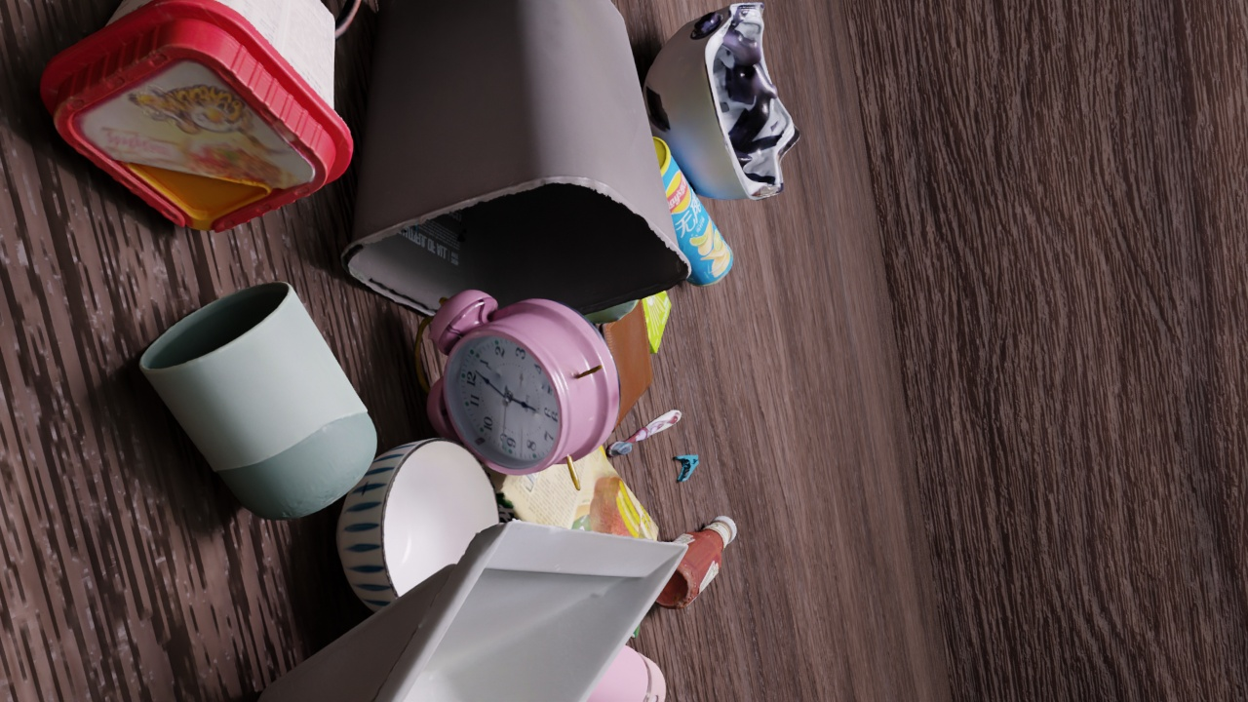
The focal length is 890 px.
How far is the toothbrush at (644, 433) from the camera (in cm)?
97.7
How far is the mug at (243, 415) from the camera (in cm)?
48.6
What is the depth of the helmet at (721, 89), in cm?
108.7
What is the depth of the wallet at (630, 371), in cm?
90.1
